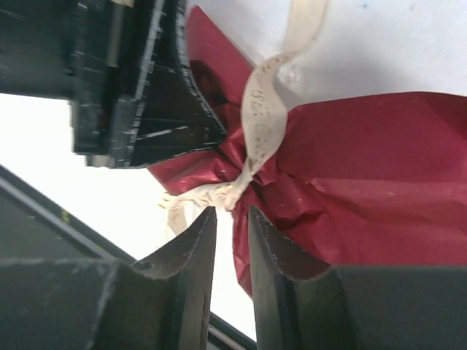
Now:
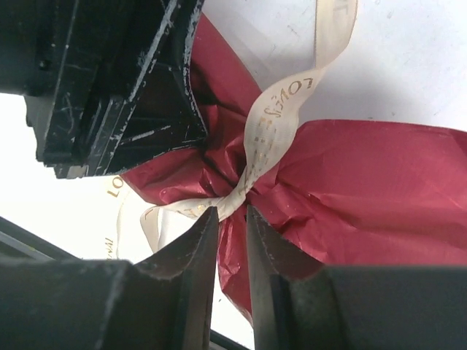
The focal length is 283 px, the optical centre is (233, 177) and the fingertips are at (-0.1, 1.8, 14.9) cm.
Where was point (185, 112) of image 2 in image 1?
[201, 114]
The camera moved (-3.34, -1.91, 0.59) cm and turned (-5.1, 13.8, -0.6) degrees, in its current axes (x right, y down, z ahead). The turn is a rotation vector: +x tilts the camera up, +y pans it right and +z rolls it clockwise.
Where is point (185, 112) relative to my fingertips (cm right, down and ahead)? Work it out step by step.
Match in image 1: (201, 114)
Lens distortion: small
Corrected for the turn = (201, 114) rotated by (5.1, -13.8, 0.6) degrees = (128, 81)
Disparity in x = 128 - 185 = -57 px
Pixels from centre = 128 - 233 = -105 px
Depth = (focal length * move right - pixels from centre * move ahead) / disparity = (283 * (-3.34) - (-105) * 0.59) / (-57) = (-945.22 - (-61.95)) / (-57) = -883.27 / (-57) = 15.5 cm
Right of the camera = (x - centre x) * depth / focal length = (185 - 233) * 15.5 / 283 = -2.6 cm
Down from the camera = (y - centre y) * depth / focal length = (112 - 177) * 15.5 / 283 = -3.6 cm
Offset = (right, down, depth) - fingertips = (-2.6, -3.6, 15.5) - (-0.1, 1.8, 14.9) = (-2.5, -5.4, 0.6) cm
Between the fingers? no
